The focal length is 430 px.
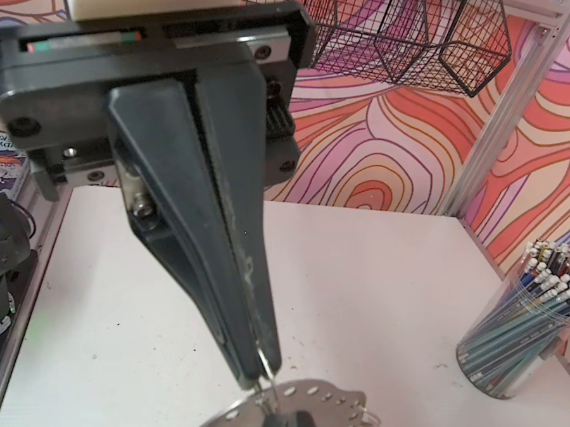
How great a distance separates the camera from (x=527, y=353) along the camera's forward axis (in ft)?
1.677

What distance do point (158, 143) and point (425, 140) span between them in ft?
2.481

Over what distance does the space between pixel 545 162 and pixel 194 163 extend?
2.503 feet

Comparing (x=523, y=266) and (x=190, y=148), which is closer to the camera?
(x=190, y=148)

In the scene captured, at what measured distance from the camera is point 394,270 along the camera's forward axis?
69.3cm

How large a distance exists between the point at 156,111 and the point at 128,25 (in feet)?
0.108

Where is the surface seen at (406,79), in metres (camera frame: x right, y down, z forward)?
(0.206, -0.214, 0.714)

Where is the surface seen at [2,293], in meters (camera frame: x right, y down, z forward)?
(-0.285, 0.075, 0.432)

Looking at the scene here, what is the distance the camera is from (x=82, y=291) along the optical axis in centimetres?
51.5

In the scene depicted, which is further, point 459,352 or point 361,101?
point 361,101

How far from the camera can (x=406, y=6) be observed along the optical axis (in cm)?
61.7

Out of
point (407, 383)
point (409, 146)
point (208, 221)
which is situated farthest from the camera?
point (409, 146)

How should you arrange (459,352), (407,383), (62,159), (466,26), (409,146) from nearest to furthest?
(62,159), (407,383), (459,352), (466,26), (409,146)

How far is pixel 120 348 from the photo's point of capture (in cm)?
47.5

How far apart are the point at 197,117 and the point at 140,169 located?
2.3cm

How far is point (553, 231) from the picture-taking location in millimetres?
701

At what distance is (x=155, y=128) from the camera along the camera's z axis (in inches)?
4.96

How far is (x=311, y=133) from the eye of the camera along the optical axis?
76.3 centimetres

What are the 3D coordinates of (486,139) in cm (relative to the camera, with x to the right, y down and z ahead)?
(38.3, -13.3, 80.5)

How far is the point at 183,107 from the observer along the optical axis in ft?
0.424

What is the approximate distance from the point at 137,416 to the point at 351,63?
543 millimetres

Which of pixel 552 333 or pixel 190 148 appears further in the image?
pixel 552 333

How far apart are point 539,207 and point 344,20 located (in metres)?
0.445
